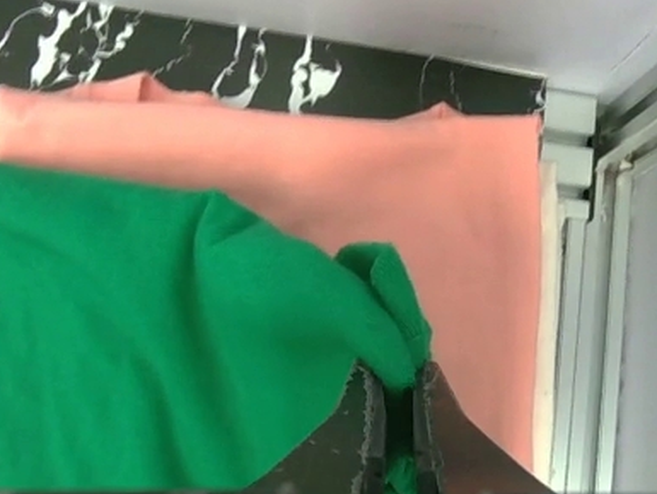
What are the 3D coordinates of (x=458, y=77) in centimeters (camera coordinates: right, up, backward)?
(6.7, 8.7, -34.5)

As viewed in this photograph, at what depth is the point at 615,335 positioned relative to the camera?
35.3cm

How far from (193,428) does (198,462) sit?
11 millimetres

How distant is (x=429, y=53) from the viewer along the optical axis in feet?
1.123

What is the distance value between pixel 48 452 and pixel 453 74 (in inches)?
9.86

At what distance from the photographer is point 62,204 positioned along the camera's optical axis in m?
0.240

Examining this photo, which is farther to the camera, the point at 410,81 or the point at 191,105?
the point at 410,81

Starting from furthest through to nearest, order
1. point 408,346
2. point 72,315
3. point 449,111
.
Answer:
point 449,111, point 72,315, point 408,346

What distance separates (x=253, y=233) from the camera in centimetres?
20.9

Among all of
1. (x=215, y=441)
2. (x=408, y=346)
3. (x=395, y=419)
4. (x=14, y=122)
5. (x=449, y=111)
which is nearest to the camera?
(x=395, y=419)

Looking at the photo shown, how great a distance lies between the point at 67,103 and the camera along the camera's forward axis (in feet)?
0.901

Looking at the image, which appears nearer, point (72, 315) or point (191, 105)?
point (72, 315)

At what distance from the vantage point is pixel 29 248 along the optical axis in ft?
0.805

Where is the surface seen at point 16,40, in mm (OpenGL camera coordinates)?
(-148, 98, -344)

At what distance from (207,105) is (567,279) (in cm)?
20.8

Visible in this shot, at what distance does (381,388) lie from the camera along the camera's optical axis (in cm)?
12.3

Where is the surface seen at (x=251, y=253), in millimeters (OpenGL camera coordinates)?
(-22, -2, -197)

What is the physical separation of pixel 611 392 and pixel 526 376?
0.106 m

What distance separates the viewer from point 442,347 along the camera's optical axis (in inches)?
10.80

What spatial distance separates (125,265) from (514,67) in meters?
0.223

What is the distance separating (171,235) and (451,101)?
17.8 centimetres

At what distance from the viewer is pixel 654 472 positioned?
297 millimetres

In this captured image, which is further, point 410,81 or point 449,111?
point 410,81
